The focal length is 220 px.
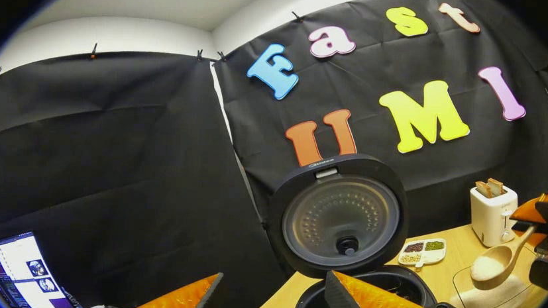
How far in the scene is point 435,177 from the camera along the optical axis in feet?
2.069

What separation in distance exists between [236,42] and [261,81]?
0.919 metres

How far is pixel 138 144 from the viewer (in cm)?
76.9

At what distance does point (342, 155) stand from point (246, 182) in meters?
0.898

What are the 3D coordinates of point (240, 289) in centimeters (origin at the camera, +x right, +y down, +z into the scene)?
(-17.1, 74.3, 82.5)

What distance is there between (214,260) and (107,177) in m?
0.623

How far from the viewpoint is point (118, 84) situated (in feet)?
2.404

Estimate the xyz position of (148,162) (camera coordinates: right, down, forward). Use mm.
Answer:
(-527, 22, 782)

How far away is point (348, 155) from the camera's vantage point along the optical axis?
0.272m

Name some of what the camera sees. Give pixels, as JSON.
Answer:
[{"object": "clear rice container", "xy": [492, 299]}, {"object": "wooden spoon", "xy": [492, 267]}, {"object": "laptop screen", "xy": [23, 269]}]

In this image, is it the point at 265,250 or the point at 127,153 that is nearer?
the point at 127,153

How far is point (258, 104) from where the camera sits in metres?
1.110

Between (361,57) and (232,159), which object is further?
(232,159)

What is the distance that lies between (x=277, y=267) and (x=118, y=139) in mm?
1103

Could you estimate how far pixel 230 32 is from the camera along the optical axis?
1.713 metres

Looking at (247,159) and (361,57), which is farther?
(247,159)

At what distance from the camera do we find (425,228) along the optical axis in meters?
0.621

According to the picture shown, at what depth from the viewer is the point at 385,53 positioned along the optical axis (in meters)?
0.775
